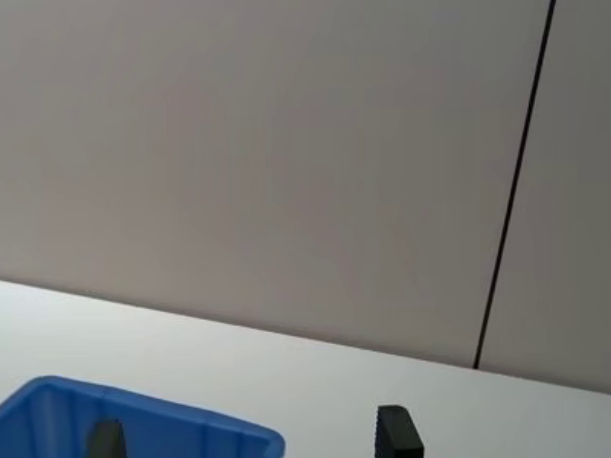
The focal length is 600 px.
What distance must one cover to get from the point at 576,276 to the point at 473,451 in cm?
18.1

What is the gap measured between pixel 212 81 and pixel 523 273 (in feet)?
1.08

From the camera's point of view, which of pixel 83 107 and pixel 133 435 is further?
pixel 83 107

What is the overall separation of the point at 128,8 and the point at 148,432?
39.0 centimetres

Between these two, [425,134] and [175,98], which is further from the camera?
[175,98]

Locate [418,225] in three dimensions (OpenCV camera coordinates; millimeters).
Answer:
(100, -2, 560)

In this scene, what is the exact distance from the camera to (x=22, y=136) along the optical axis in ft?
2.03

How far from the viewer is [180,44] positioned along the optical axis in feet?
1.82

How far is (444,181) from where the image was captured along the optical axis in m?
0.54

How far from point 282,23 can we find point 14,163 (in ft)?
1.08

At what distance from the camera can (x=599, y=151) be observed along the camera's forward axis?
20.00 inches

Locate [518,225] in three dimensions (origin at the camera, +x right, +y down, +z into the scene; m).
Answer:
(0.181, -0.002, 0.540)

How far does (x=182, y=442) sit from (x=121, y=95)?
360 mm

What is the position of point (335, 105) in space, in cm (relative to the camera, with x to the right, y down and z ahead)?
(2.5, -10.8, 54.4)

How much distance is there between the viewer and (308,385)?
0.53m

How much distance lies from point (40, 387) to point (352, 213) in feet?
1.04

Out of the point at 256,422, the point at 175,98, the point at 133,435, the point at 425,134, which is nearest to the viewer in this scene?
the point at 133,435

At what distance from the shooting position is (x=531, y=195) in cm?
53.0

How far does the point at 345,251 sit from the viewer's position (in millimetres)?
583

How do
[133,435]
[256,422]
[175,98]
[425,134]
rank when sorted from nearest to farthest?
[133,435] → [256,422] → [425,134] → [175,98]

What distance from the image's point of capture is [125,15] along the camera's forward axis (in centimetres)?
55.8

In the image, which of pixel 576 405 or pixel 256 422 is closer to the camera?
pixel 256 422

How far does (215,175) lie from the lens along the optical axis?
1.927 feet
